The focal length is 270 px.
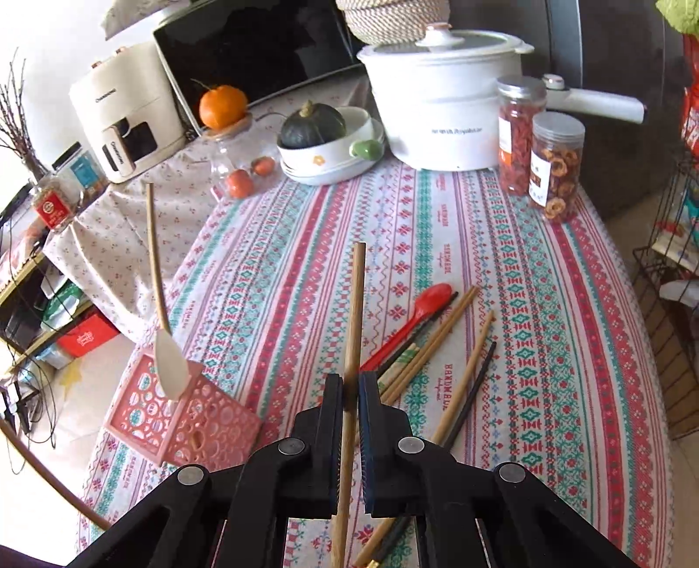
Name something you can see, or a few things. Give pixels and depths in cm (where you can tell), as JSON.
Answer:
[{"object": "wooden chopstick", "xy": [352, 349]}, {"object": "striped tablecloth", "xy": [546, 306], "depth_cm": 26.3}]

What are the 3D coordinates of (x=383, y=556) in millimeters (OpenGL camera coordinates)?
(23, -182, -168)

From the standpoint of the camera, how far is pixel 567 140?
0.240 m

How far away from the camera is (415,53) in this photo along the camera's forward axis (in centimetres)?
29.4

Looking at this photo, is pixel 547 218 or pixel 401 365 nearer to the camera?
pixel 401 365

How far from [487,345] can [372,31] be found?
0.448m

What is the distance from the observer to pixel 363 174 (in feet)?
1.566

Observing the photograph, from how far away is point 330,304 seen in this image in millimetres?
336

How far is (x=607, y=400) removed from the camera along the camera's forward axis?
18.7cm

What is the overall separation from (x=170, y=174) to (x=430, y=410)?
0.702m

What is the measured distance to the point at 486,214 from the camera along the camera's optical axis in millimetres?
358

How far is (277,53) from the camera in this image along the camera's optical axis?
48.7 cm

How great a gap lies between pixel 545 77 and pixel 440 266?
343mm

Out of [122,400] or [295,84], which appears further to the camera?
[295,84]

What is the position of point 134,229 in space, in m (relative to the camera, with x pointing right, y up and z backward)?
(-0.525, 0.157, -0.645)

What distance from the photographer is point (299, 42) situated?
1.592ft

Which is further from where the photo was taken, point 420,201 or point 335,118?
point 335,118

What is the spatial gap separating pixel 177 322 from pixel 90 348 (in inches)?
34.19
